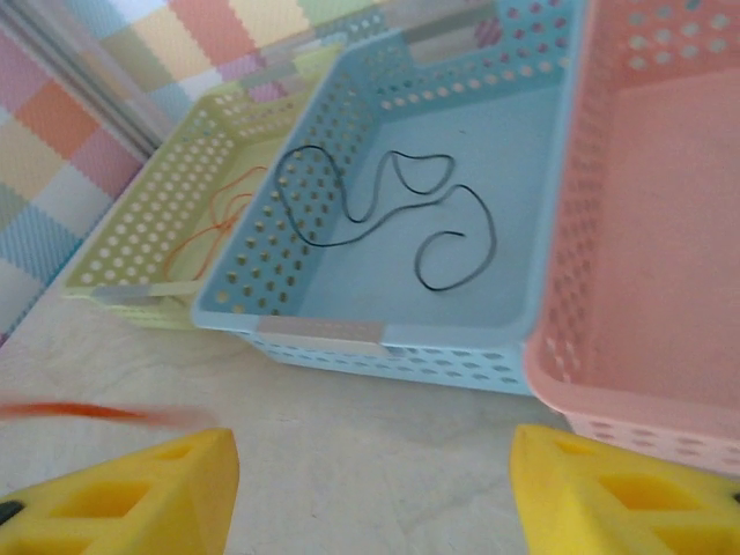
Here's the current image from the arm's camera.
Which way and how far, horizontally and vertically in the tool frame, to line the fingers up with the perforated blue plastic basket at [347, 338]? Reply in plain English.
You'd move 0.4 in to the left and 1.8 in down.

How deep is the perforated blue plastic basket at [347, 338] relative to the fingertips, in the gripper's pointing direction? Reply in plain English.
Looks like 4.3 in.

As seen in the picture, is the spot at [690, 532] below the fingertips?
Yes.

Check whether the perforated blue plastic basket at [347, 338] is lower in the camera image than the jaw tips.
No.

